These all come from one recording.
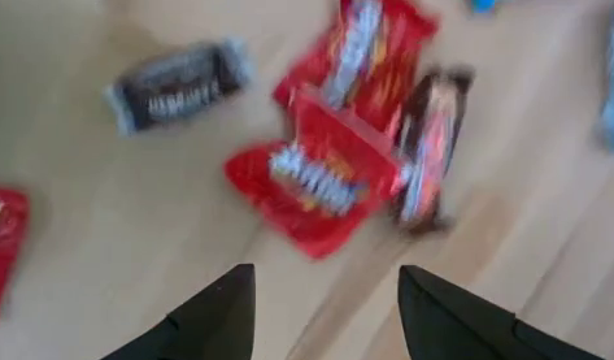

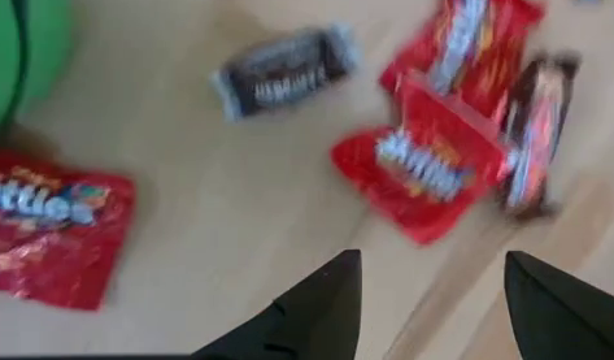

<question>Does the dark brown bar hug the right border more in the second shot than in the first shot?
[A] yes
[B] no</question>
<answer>[A] yes</answer>
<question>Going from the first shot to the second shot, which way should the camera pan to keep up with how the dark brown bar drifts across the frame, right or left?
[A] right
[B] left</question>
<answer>[A] right</answer>
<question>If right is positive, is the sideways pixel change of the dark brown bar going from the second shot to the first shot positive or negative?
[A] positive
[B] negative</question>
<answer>[B] negative</answer>
